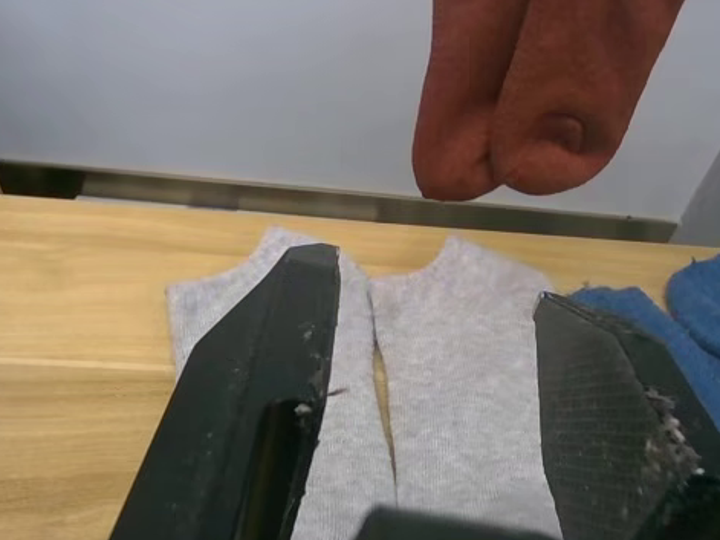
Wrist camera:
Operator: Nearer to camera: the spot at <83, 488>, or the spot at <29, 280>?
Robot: the spot at <83, 488>
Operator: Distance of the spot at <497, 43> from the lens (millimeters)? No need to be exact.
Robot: approx. 258 millimeters
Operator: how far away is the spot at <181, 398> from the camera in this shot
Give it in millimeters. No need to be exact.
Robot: approx. 64 millimeters
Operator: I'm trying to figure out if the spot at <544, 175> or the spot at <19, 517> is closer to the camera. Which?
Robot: the spot at <19, 517>
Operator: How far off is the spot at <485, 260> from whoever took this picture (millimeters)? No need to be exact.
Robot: approx. 302 millimeters
